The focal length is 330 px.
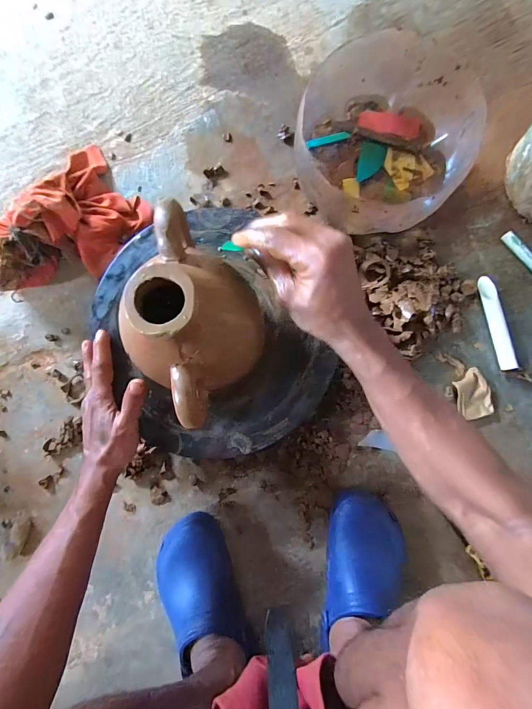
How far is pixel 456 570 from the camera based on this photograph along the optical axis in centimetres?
50.1

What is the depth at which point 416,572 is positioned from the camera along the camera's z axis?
49.5cm

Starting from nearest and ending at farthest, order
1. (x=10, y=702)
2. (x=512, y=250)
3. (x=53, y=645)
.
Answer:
(x=10, y=702)
(x=53, y=645)
(x=512, y=250)

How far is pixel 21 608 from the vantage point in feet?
0.991

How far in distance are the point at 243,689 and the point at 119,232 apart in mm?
597

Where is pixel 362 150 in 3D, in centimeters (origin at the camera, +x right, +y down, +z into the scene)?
(15.4, -32.7, 53.1)

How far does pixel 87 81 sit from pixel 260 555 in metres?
0.851

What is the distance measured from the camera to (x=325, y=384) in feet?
1.467

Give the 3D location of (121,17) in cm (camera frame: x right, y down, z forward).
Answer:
(-25.5, -59.4, 58.4)

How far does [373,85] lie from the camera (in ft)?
1.692

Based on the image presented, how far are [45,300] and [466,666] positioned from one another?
0.646 m

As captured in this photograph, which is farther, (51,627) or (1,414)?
(1,414)

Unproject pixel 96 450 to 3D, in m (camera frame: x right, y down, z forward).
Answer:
(-0.201, 0.113, 0.392)

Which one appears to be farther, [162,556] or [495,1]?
[495,1]

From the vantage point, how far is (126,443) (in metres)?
0.387

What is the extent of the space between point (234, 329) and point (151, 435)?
23.8 centimetres

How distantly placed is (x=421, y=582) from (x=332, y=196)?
56.6cm

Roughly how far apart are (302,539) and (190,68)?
808 mm

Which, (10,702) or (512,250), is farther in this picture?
(512,250)

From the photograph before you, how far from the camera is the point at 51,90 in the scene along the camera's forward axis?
0.575 metres

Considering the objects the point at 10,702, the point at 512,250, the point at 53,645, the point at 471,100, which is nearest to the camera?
the point at 10,702

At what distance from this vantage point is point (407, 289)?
511 mm

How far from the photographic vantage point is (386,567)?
44.1 cm
